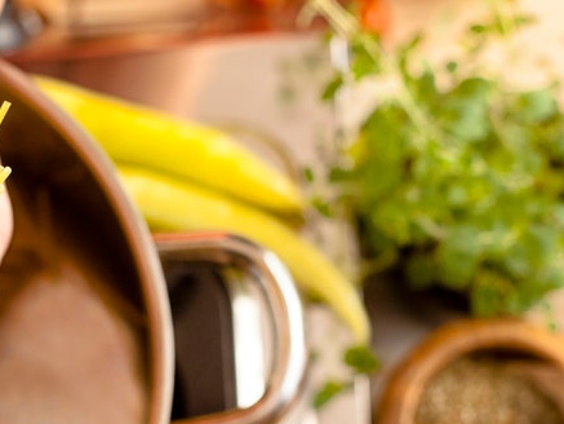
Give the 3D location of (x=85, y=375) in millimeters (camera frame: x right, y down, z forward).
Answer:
(-80, 67, 459)

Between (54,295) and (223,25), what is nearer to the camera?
(54,295)

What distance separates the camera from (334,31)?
660 millimetres

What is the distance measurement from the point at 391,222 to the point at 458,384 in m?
0.10

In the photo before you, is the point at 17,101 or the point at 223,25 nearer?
the point at 17,101

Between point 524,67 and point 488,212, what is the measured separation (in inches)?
7.6

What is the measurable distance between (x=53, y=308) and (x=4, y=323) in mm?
24

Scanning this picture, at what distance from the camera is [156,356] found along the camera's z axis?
40 cm

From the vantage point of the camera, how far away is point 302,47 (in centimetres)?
66

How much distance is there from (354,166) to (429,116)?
5 cm

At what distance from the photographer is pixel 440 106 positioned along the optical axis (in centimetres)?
59

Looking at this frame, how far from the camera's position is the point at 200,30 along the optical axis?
0.74 metres

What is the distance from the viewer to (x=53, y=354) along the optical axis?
470mm

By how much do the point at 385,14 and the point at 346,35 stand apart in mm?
93

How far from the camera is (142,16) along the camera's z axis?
29.0 inches

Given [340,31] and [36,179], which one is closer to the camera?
[36,179]

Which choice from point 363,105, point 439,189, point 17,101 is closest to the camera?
point 17,101

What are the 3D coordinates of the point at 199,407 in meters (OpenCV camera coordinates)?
(-0.04, 0.10, 0.57)

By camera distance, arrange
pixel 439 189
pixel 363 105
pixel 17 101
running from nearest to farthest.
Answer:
pixel 17 101
pixel 439 189
pixel 363 105

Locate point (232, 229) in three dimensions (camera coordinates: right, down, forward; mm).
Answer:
(-26, 9, 612)

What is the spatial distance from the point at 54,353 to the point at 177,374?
117 mm

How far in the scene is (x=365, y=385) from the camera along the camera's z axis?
24.1 inches

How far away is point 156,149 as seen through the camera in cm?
61
